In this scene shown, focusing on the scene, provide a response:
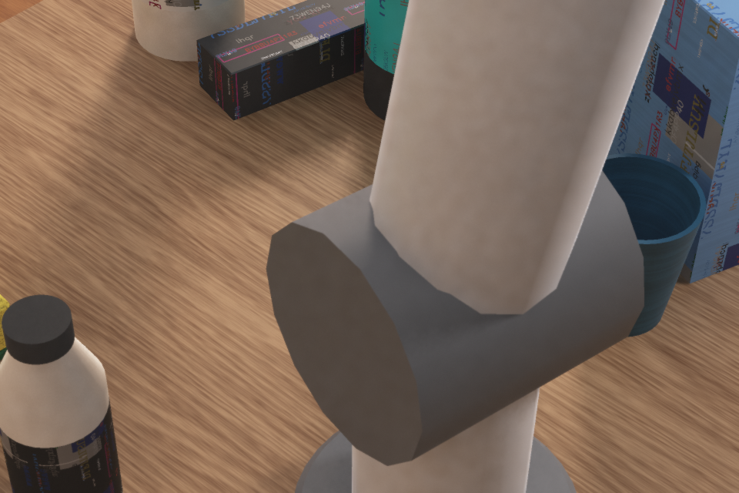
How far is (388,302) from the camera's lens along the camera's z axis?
56.8 centimetres

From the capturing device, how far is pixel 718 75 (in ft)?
2.66

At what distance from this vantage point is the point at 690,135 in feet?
2.79

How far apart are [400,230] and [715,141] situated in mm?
319

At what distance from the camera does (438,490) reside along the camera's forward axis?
26.19 inches

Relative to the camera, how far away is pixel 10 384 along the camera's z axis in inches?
27.09

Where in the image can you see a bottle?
[54,404]

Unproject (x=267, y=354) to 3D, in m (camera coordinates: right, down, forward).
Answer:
(-0.056, 0.059, 0.855)

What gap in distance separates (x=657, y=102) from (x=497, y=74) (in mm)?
402

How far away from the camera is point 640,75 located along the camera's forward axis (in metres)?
0.88

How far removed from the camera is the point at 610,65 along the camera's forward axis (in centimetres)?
48.8

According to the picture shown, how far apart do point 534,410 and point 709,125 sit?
0.783 feet

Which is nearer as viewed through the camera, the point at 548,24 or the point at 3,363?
the point at 548,24

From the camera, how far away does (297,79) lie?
1.01 metres

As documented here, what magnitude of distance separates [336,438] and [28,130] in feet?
1.13

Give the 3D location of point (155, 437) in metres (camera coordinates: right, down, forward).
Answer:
(-0.111, 0.099, 0.811)

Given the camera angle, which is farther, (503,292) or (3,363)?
(3,363)

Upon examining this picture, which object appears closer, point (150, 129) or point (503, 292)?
point (503, 292)
